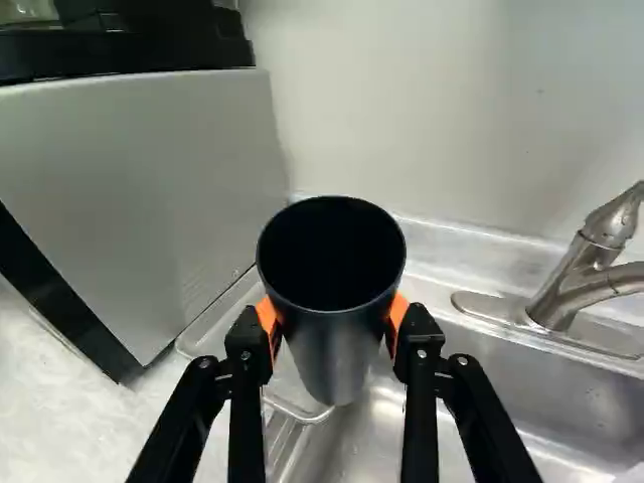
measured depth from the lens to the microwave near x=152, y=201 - 25.8 cm
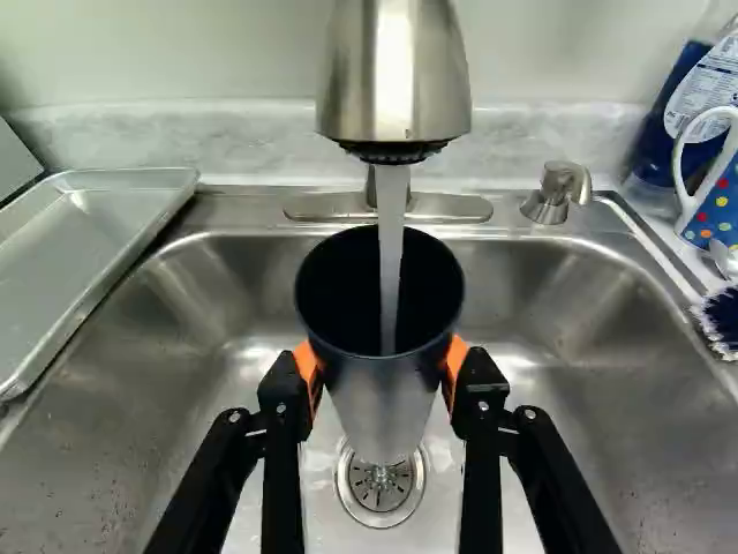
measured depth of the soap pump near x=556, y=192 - 31.1 cm
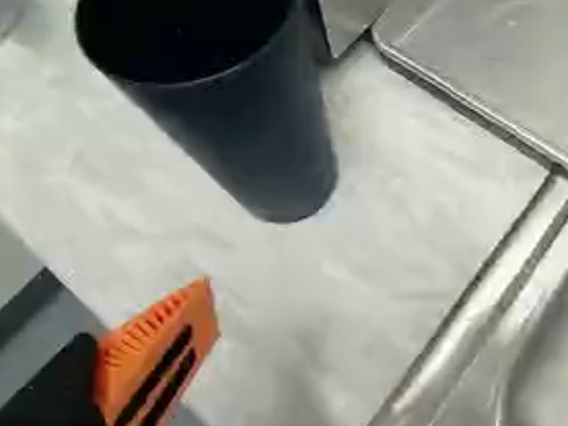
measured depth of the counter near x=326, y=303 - 32.4 cm
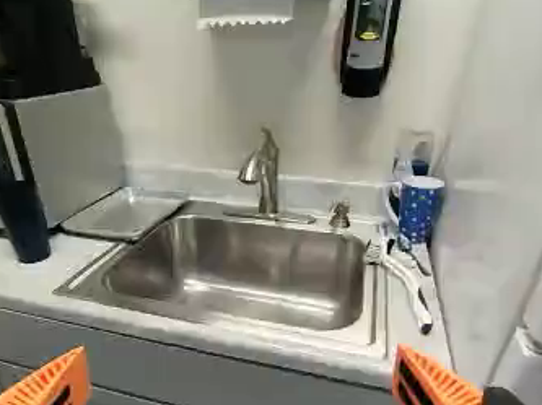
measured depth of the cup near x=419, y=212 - 90.6 cm
